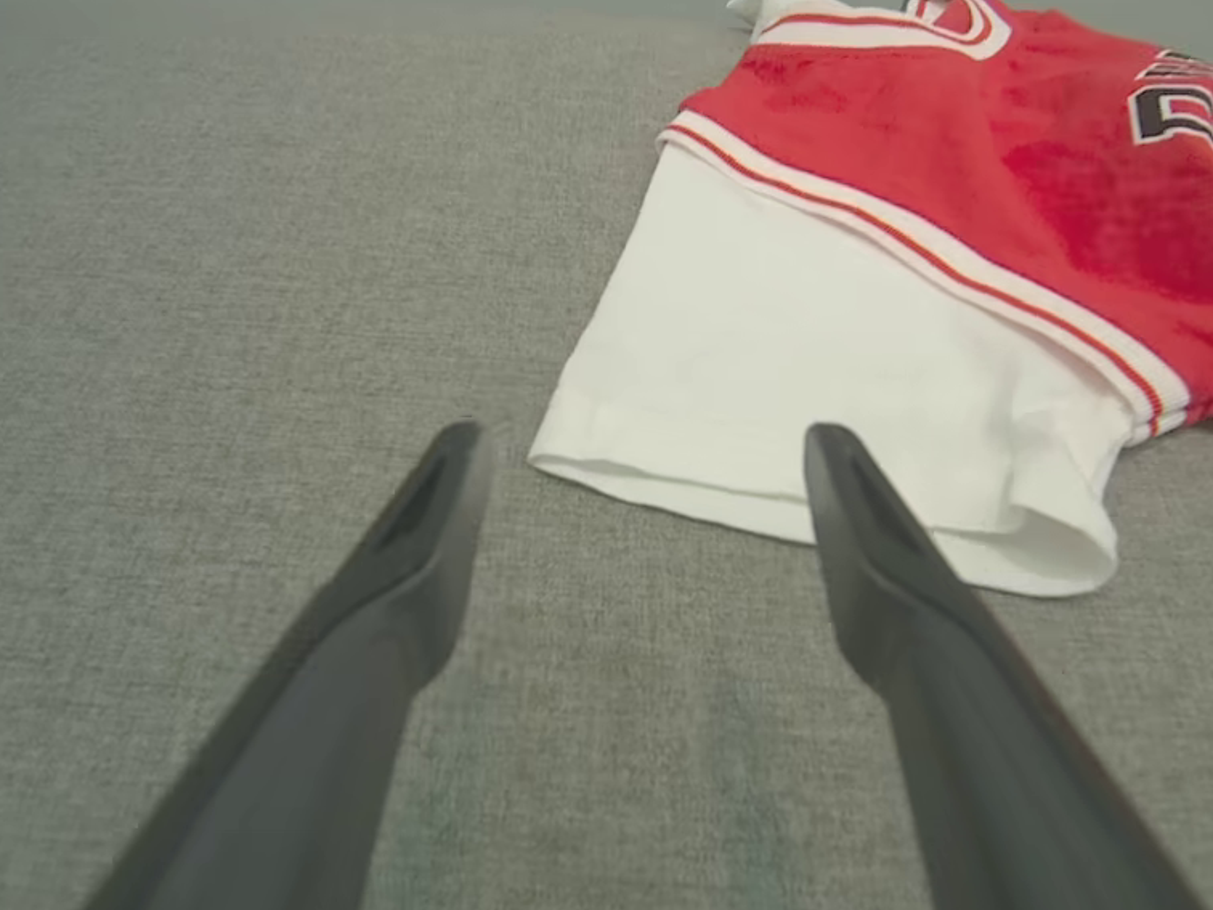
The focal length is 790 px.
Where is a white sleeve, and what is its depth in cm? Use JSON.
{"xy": [764, 331], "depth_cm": 19.8}
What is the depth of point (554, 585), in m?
0.153
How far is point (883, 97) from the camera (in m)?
0.262
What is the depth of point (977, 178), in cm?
23.5
